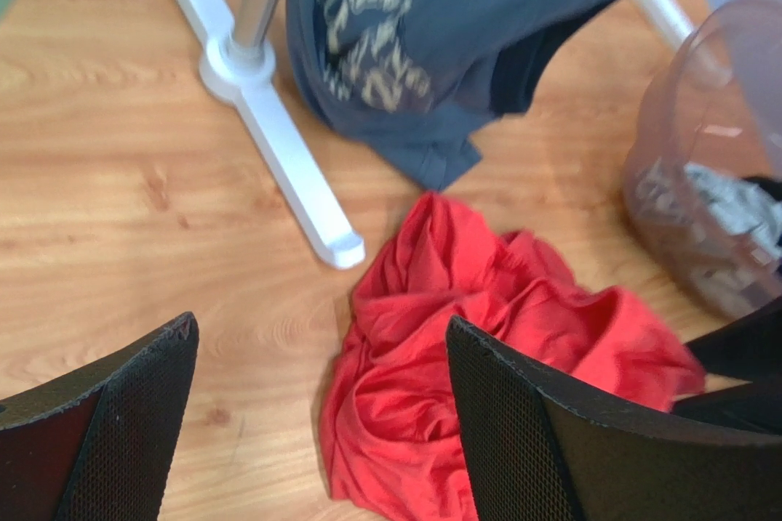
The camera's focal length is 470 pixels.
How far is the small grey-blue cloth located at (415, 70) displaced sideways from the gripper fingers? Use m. right 0.046 meters
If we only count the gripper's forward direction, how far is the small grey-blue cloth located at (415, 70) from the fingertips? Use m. 0.147 meters
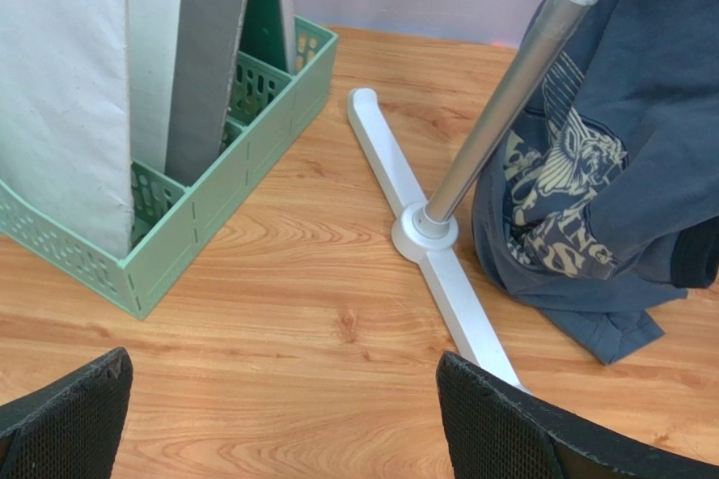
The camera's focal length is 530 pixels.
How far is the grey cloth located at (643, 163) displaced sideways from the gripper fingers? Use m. right 0.201 meters
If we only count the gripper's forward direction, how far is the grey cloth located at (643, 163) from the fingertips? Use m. 0.166 meters
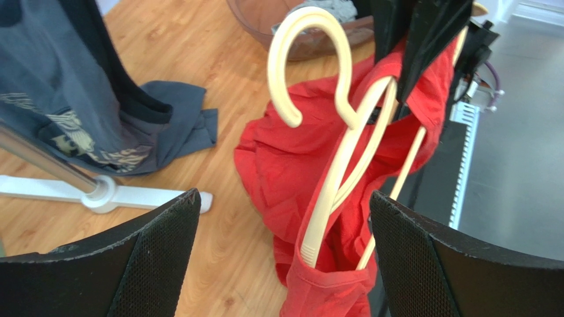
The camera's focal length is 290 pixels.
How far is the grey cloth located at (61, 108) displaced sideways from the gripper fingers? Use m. left 0.264 meters
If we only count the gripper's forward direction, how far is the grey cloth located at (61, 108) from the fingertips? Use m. 0.177 meters
